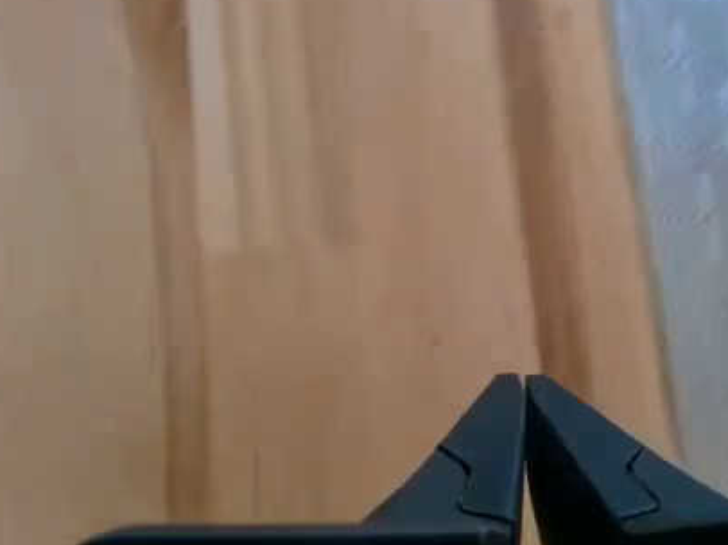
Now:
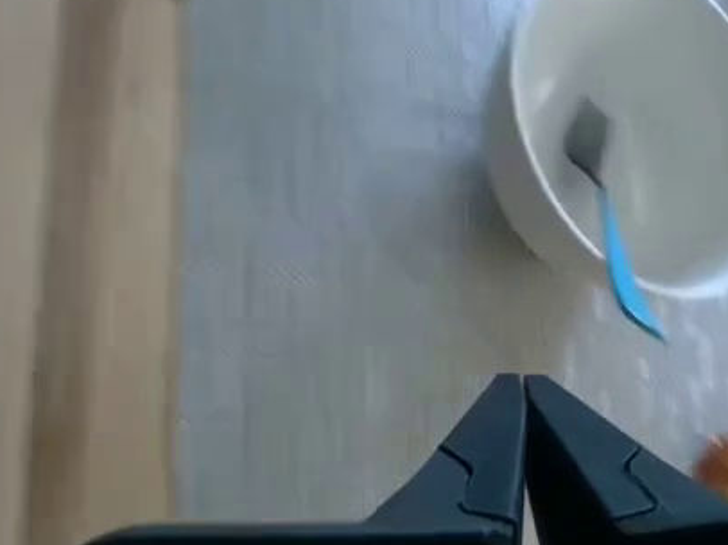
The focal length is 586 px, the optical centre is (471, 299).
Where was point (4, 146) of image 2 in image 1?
[468, 101]
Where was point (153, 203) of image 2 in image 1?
[607, 149]
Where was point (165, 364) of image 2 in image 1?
[651, 330]
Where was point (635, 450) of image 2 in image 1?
on the gripper
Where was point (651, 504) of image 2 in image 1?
on the gripper
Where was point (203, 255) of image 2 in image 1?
[663, 203]
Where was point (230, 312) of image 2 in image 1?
[699, 266]
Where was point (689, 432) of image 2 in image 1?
out of view
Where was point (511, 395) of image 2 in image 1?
on the gripper
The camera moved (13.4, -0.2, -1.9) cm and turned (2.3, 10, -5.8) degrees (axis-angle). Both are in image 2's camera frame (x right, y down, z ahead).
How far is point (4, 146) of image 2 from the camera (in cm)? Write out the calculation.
Same point in image 1: (468, 101)
Lens distortion: too large to triangulate
Estimated depth ≈ 19.8 cm
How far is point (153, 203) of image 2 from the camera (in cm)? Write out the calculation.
Same point in image 1: (607, 149)
Lens distortion: small
Corrected for the turn = (607, 149) rotated by (-2.3, -10, 5.8) degrees = (514, 186)
Disparity in x = 514 - 153 = 361 px
Pixels from centre = 514 - 471 = 43 px
Depth = (focal length * move right - pixels from centre * move ahead) / disparity = (586 * 13.4 - 43 * (-1.9)) / 361 = (7852.4 - (-81.7)) / 361 = 7934.1 / 361 = 22.0 cm
